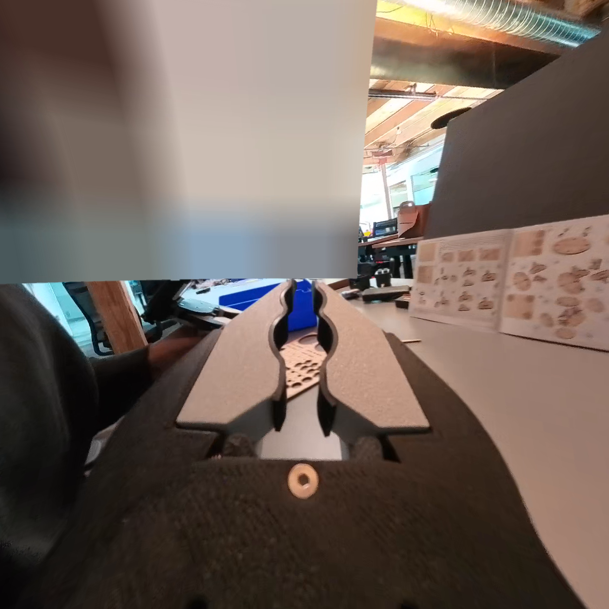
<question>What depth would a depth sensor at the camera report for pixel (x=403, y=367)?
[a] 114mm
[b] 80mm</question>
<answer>[b] 80mm</answer>
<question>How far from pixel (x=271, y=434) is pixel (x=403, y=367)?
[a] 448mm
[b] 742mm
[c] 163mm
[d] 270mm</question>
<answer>[d] 270mm</answer>
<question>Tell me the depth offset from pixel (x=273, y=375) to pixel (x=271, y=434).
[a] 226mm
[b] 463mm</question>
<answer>[a] 226mm</answer>
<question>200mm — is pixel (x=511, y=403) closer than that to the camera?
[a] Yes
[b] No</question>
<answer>[b] No</answer>
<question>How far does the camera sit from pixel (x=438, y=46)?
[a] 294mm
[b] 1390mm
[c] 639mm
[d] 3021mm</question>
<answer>[d] 3021mm</answer>
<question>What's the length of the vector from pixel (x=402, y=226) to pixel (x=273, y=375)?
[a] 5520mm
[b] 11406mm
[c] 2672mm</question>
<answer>[c] 2672mm</answer>
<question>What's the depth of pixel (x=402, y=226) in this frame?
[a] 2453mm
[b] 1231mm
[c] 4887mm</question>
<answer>[a] 2453mm</answer>
